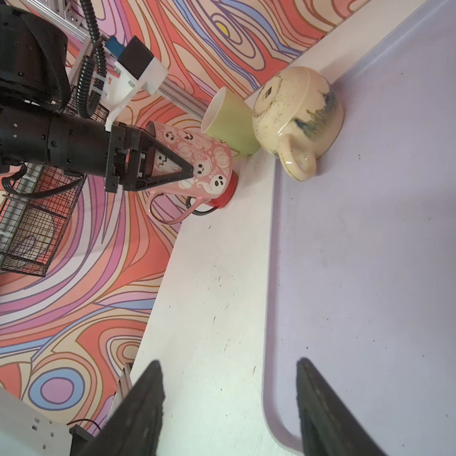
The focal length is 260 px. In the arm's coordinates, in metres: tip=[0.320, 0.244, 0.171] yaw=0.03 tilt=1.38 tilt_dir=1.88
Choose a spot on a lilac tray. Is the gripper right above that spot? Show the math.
Lilac tray: pixel (437, 263)
Spot straight below the gripper: (421, 416)
Offset right in the picture ~ 0.054 m
Offset up in the picture ~ 0.077 m
Picture right, in the arm's axes = (cos(yaw), sin(yaw)) = (cos(0.03), sin(0.03)) = (1.000, 0.030)
Picture up, in the arm's axes = (-sin(yaw), cos(yaw)) = (-0.030, 1.000)
Move = offset right * picture right + offset up * picture up = 0.054 * (1.000, 0.030) + 0.077 * (-0.030, 1.000) = (0.052, 0.079) m
Goal = tip + move = (0.320, 0.244) + (0.052, 0.079) = (0.372, 0.323) m
Distance to move = sqrt(0.052**2 + 0.079**2) = 0.095 m
Lined up (within 0.02 m)? 0.095 >= 0.02, so no
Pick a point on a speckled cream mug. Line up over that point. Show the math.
Speckled cream mug: pixel (298, 110)
Spot straight below the gripper: (421, 416)
Offset right in the picture ~ 0.038 m (measured in the arm's xy plane; from this camera angle, the point appears left of the landing spot)
Offset up in the picture ~ 0.251 m
Picture right, in the arm's axes = (cos(yaw), sin(yaw)) = (cos(0.03), sin(0.03)) = (1.000, 0.030)
Picture up, in the arm's axes = (-sin(yaw), cos(yaw)) = (-0.030, 1.000)
Move = offset right * picture right + offset up * picture up = 0.038 * (1.000, 0.030) + 0.251 * (-0.030, 1.000) = (0.030, 0.252) m
Goal = tip + move = (0.320, 0.244) + (0.030, 0.252) = (0.350, 0.496) m
Distance to move = sqrt(0.030**2 + 0.252**2) = 0.254 m
Lined up to begin with (within 0.02 m)? 0.254 >= 0.02, so no
